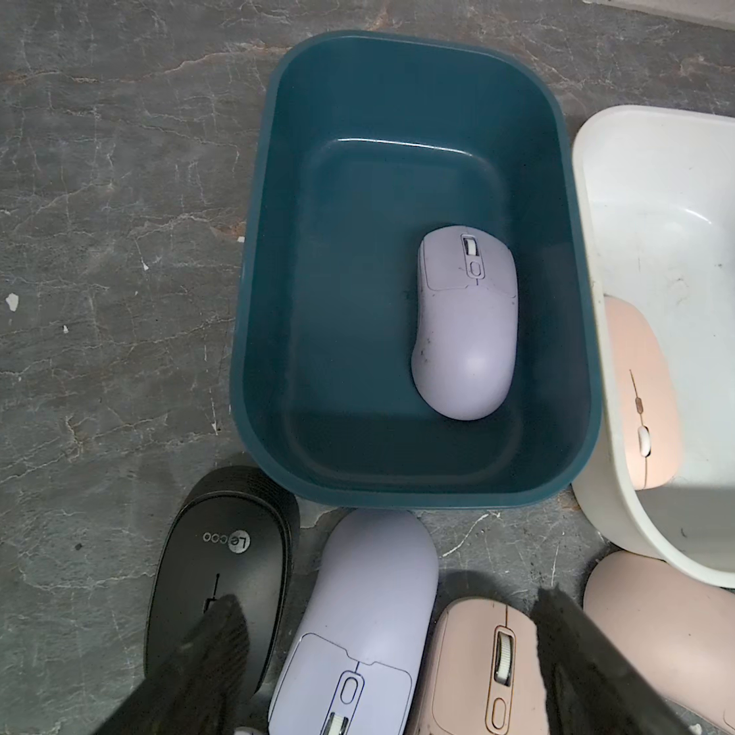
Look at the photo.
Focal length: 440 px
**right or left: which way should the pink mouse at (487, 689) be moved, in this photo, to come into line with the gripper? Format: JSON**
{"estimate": "left"}

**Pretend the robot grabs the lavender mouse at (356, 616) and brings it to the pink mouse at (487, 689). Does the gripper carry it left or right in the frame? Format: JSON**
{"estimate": "right"}

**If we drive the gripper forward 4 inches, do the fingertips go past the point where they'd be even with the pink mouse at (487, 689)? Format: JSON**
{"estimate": true}

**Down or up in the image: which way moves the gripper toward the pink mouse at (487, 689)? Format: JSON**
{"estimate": "down"}

